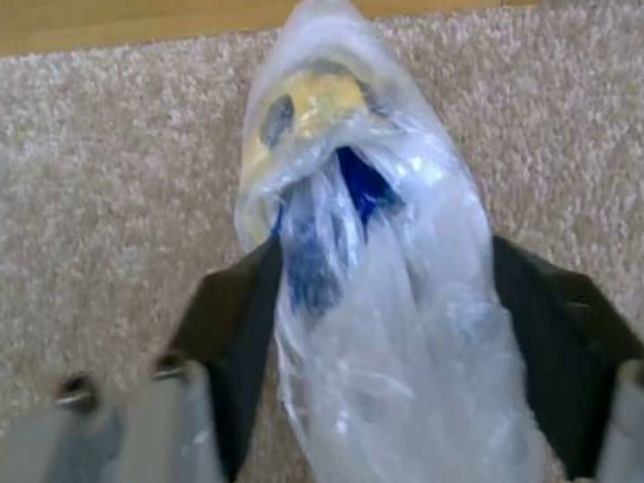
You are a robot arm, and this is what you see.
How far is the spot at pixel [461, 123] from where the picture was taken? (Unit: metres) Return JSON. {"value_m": 0.274}
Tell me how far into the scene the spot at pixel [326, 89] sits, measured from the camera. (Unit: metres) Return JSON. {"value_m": 0.137}
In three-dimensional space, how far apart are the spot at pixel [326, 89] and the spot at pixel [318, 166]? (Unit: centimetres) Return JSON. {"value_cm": 1.8}
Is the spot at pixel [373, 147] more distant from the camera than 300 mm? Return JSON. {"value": false}
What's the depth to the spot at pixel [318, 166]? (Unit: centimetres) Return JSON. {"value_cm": 13.9}
